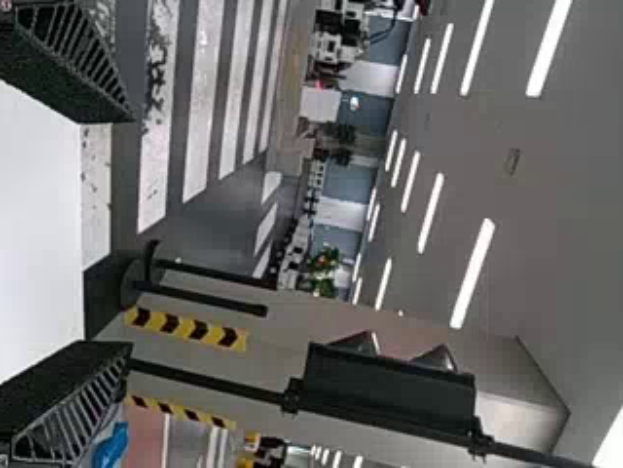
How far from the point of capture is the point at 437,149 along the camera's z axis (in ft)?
23.10

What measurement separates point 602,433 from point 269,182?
604.4 centimetres

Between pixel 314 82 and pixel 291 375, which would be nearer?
pixel 291 375

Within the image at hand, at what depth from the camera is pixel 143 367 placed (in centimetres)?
175.9

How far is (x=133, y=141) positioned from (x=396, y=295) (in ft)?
20.61

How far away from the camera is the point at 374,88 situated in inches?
573.46

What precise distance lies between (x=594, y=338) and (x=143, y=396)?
9.020ft

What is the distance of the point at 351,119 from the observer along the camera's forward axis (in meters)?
14.92

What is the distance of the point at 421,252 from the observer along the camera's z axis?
6.68 meters

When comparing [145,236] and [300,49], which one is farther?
[300,49]

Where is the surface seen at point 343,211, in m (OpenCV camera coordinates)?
(1.162, -0.833, 15.783)

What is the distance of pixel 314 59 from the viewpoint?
8.97 metres

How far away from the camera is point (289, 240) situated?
37.752 feet

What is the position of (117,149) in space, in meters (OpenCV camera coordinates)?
(-1.015, -0.445, 2.143)

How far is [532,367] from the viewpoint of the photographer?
286.6 cm

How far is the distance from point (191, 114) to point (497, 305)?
9.635ft

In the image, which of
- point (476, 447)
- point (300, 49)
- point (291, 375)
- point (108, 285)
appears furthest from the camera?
point (300, 49)

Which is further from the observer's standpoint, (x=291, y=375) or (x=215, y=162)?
(x=215, y=162)

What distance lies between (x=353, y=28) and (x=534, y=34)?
18.752ft

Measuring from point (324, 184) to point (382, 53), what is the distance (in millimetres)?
4829

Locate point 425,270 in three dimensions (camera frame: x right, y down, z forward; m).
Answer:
(1.629, 0.519, 6.205)

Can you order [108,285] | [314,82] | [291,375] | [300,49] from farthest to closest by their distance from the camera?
1. [314,82]
2. [300,49]
3. [291,375]
4. [108,285]

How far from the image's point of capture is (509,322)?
11.170 ft
